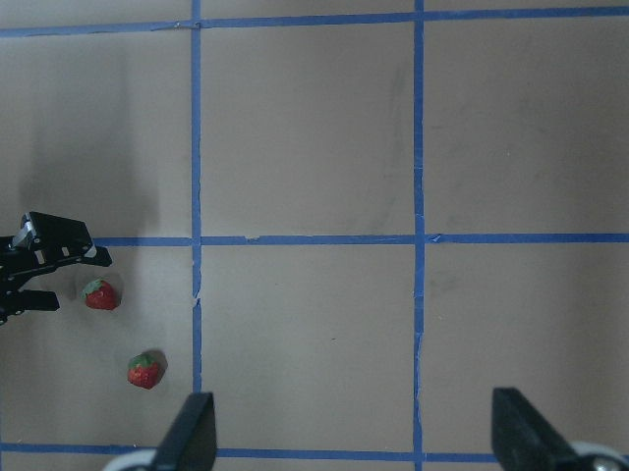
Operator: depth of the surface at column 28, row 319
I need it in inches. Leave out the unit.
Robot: 20.4
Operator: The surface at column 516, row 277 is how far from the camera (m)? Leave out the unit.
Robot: 0.485
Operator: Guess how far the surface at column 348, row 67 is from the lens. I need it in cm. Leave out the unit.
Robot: 49.6
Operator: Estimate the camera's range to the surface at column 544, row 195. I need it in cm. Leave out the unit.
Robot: 48.3
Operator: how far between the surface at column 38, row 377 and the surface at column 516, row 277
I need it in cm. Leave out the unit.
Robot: 54.3
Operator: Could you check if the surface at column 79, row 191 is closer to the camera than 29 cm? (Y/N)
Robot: N
